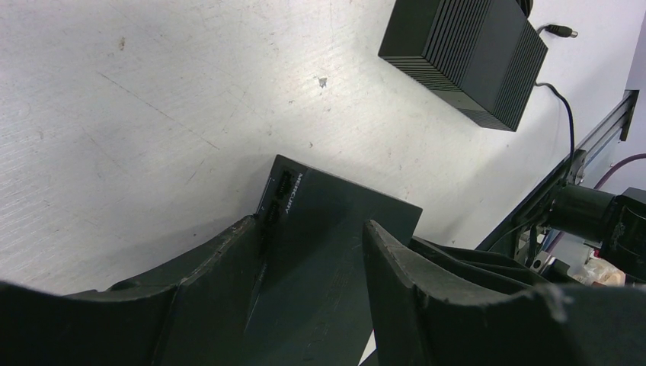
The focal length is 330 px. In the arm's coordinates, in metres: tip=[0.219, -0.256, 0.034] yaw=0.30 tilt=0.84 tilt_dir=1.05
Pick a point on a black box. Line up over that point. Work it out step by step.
Black box: pixel (465, 45)
Where the gripper would land: (309, 224)
Gap right in the picture ≈ 0.103 m
Gap up in the picture ≈ 0.078 m
Picture right, in the arm's axes = (cos(yaw), sin(yaw)) = (cos(0.30), sin(0.30)) = (0.955, 0.296)
Picture up, in the arm's axes = (-sin(yaw), cos(yaw)) = (-0.296, 0.955)
Move = gap right * picture right + gap up * picture up = 0.103 * (0.955, 0.296) + 0.078 * (-0.296, 0.955) = (0.075, 0.105) m
Target = tip + move = (0.219, -0.256) + (0.075, 0.105) = (0.294, -0.151) m
Length of the move = sqrt(0.075^2 + 0.105^2) = 0.129 m
Lined up to begin with (within 0.02 m)? 0.129 >= 0.02, so no
